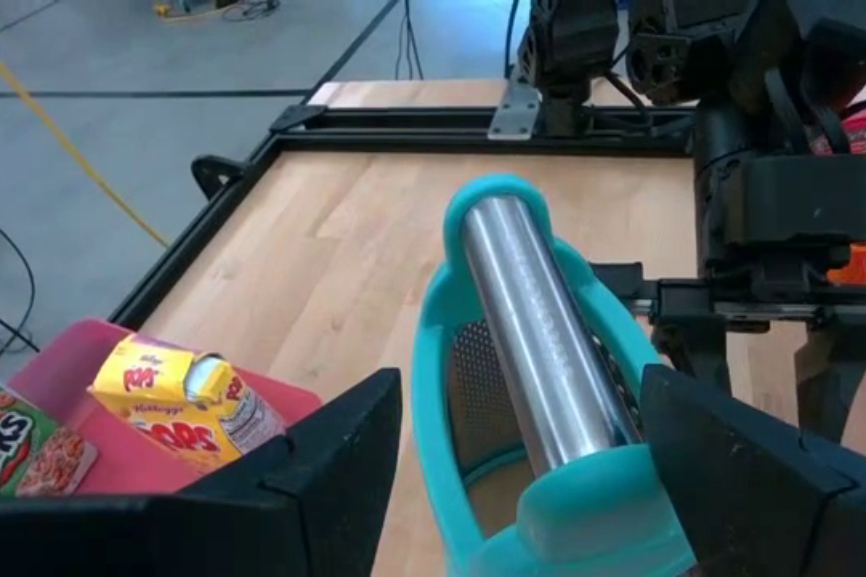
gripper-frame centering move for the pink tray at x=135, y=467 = 26.6 cm left; 20.3 cm down.
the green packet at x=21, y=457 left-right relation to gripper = Left.
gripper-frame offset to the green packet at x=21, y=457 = 31.1 cm left; 16.5 cm down; 18.8 cm forward.
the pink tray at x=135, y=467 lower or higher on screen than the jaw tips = Lower.
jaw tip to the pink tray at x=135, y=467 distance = 40.4 cm.
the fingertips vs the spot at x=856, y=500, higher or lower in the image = Higher.
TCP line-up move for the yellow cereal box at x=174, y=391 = 16.9 cm left; 8.8 cm down.
